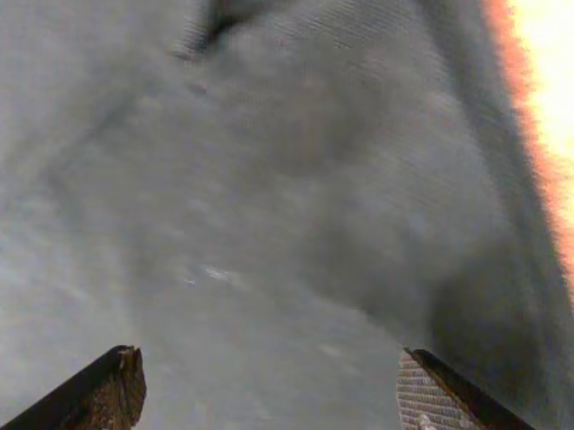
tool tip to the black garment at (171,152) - 65 mm
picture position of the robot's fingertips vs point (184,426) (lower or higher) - higher
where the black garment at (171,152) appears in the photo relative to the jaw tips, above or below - above
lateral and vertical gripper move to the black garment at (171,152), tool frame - 28 mm to the left / 30 mm up
